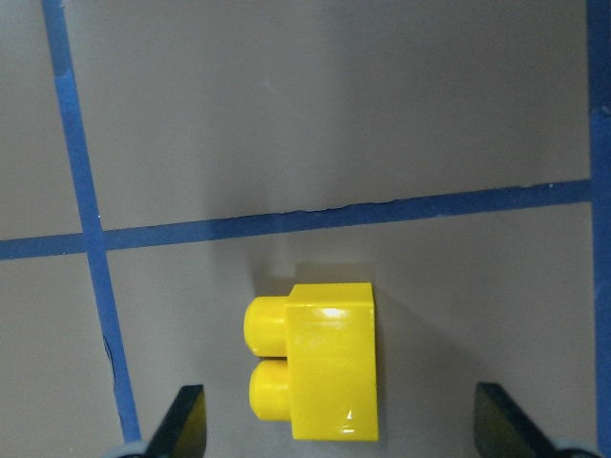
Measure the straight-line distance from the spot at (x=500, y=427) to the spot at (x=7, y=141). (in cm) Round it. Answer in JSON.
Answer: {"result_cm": 23}
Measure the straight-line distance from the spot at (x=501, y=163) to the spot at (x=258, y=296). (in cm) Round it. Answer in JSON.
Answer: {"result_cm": 12}
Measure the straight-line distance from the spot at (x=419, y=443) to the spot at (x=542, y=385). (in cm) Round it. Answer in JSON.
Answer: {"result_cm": 6}
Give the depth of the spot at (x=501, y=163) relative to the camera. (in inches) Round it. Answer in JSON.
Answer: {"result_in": 7}
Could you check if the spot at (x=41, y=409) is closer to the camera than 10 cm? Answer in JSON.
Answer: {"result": false}
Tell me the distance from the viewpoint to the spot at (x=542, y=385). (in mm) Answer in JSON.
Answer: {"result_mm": 199}
